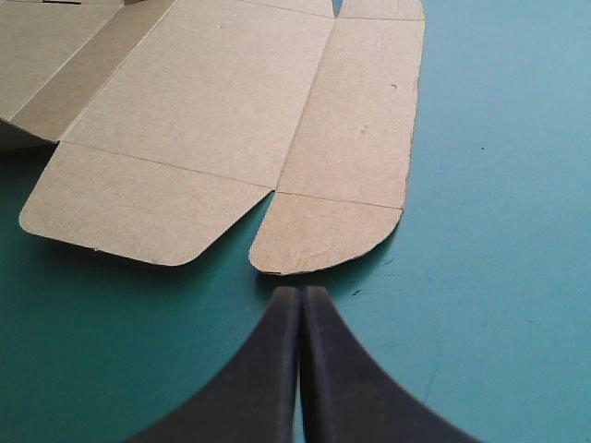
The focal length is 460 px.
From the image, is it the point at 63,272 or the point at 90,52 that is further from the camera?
the point at 90,52

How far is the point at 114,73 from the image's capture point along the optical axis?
457 millimetres

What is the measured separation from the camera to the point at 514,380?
0.251 metres

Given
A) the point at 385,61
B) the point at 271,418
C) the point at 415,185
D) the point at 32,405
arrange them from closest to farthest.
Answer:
the point at 271,418
the point at 32,405
the point at 415,185
the point at 385,61

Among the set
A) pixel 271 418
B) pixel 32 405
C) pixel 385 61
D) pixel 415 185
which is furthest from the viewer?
pixel 385 61

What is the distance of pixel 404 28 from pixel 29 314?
44.0 cm

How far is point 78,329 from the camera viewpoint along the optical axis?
0.286 metres

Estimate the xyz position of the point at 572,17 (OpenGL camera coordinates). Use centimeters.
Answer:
(30.0, 19.8, -49.7)

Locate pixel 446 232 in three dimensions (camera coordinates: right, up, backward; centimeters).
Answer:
(10.6, -2.2, -31.8)

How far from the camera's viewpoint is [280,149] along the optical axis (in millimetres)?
381

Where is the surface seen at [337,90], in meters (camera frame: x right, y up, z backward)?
(0.041, 0.103, -0.431)

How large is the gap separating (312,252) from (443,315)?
88 millimetres

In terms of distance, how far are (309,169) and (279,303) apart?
10.38 inches

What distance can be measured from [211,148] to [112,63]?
0.178m

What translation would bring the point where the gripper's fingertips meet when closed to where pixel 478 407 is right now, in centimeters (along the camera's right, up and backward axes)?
(9.6, -7.7, -12.1)

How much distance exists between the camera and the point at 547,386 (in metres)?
0.248

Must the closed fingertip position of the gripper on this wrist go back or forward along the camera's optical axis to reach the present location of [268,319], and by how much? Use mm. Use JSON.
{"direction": "back", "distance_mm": 24}

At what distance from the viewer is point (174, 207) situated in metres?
0.331

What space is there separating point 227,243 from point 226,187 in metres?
0.049

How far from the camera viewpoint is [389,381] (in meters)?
0.077

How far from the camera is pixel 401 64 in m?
0.454

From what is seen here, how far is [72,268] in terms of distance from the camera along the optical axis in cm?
31.6

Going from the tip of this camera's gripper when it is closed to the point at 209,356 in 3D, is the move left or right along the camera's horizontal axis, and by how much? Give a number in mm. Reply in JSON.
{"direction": "left", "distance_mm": 51}

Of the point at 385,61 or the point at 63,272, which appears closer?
the point at 63,272

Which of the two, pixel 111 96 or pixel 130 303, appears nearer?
pixel 130 303

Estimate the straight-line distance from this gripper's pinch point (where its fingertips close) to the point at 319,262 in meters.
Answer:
0.168

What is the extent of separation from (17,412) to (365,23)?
0.467 metres
